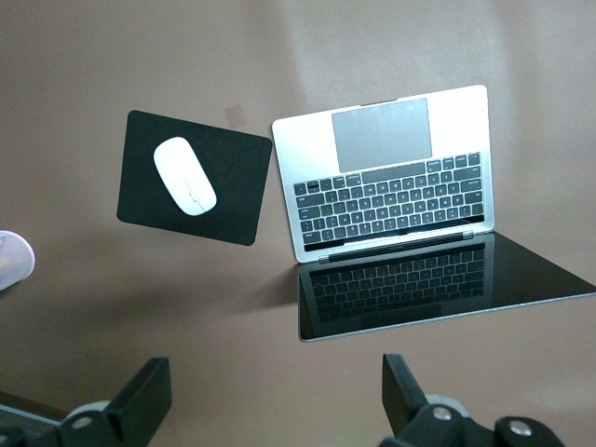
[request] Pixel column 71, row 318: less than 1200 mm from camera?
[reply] Yep
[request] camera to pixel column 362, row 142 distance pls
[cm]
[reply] 50.9 cm, roughly.
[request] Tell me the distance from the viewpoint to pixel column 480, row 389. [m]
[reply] About 0.602 m from the camera.
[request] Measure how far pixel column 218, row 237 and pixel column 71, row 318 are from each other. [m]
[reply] Approximately 0.271 m.
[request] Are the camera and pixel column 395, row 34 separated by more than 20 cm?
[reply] Yep
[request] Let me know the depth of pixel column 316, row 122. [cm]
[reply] I'd estimate 50.1 cm.
